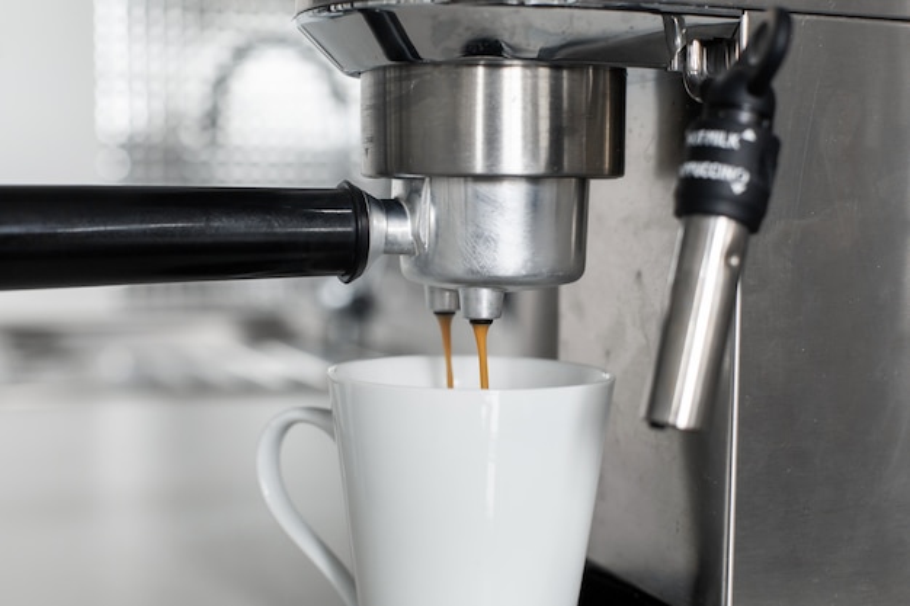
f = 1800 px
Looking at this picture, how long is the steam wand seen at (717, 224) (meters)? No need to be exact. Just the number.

0.11

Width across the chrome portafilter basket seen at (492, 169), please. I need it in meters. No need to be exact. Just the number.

0.08

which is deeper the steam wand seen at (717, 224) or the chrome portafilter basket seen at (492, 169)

chrome portafilter basket

